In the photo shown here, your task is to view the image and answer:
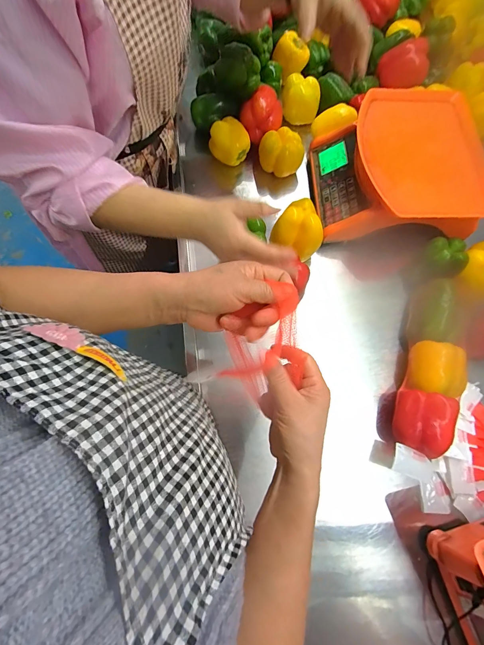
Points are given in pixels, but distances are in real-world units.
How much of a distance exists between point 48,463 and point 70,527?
0.103ft

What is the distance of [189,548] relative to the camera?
17.7 centimetres

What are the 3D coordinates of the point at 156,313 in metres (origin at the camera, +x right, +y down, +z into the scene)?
(-0.091, -0.010, 0.329)

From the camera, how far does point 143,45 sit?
1.284ft

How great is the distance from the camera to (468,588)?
0.408 meters

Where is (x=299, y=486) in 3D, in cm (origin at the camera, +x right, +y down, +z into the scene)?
(5.7, 16.3, 30.6)

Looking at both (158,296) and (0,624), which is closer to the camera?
(0,624)

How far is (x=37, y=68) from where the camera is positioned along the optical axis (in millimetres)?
301

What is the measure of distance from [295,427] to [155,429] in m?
0.153

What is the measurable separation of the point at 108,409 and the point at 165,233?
0.996 feet

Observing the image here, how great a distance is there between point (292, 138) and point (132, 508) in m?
0.675

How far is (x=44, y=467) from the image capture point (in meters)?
0.148

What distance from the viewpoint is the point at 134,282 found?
1.044 ft

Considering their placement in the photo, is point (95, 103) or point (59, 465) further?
point (95, 103)

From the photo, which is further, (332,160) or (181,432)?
(332,160)

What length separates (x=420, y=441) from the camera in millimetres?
450

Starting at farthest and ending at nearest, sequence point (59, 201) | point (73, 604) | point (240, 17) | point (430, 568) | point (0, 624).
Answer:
point (240, 17), point (430, 568), point (59, 201), point (73, 604), point (0, 624)

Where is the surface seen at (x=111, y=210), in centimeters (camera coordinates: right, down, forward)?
(-17.1, -14.7, 40.3)

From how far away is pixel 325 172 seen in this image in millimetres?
630

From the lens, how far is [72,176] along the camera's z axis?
15.06 inches

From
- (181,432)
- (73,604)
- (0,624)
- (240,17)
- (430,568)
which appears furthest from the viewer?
(240,17)

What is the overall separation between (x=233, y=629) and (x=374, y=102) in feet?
2.503

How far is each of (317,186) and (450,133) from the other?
0.820ft
